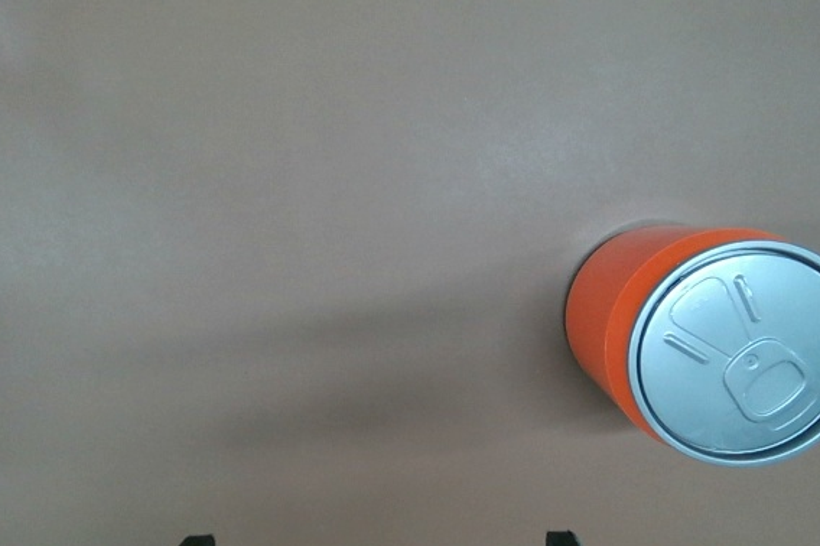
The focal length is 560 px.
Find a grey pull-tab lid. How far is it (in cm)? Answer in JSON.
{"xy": [751, 341], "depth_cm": 39.0}
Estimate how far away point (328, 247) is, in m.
0.602
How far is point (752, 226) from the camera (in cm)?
56.6
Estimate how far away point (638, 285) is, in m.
0.413
